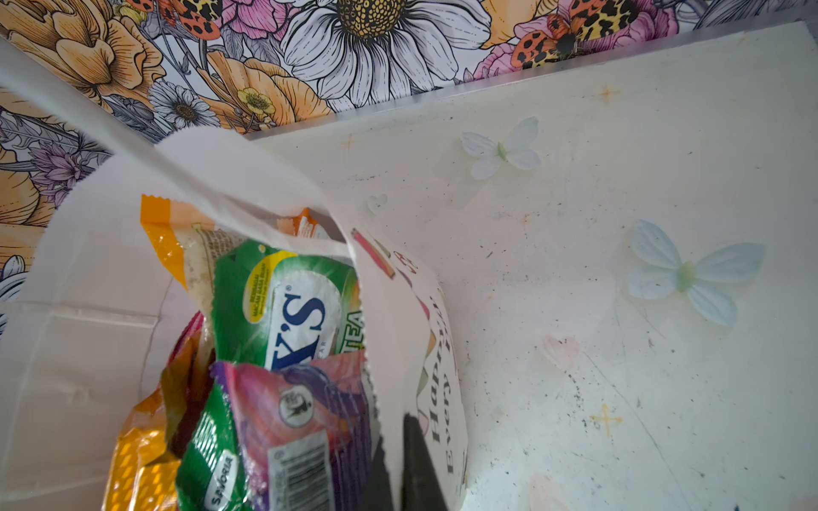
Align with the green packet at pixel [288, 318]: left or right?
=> left
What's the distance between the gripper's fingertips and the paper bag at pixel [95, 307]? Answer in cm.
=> 18.3
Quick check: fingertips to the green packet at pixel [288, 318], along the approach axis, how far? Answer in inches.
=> 1.9
